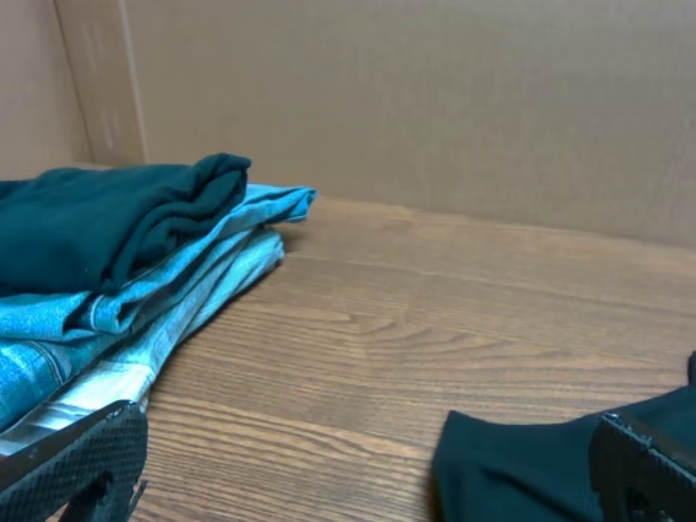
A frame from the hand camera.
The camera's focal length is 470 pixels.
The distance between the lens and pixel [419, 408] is 32.1 centimeters.
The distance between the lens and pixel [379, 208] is 61.6 centimeters.
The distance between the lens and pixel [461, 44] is 51.7 centimeters.
